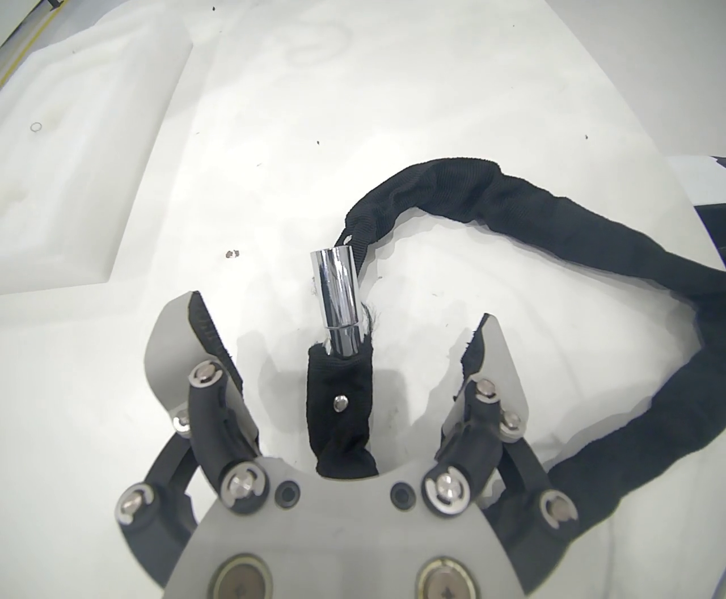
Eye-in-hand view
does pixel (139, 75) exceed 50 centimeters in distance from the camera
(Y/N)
N.

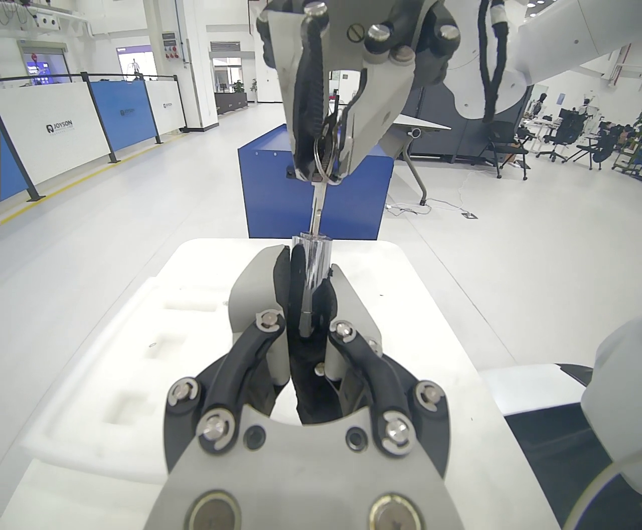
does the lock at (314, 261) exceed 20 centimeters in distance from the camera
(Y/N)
N.

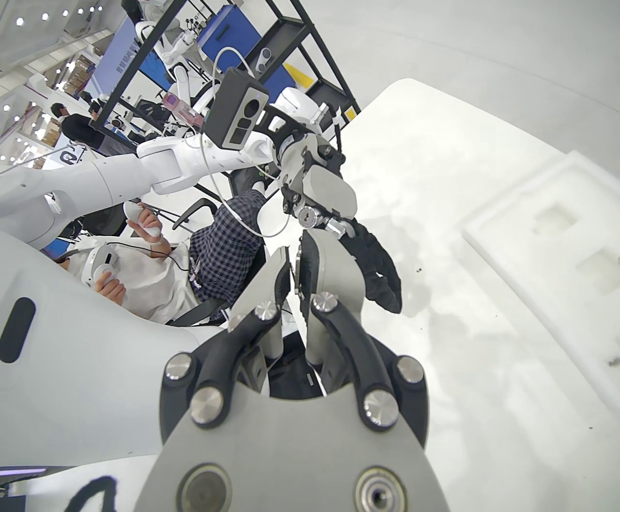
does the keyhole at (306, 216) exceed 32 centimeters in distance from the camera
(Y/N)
N.

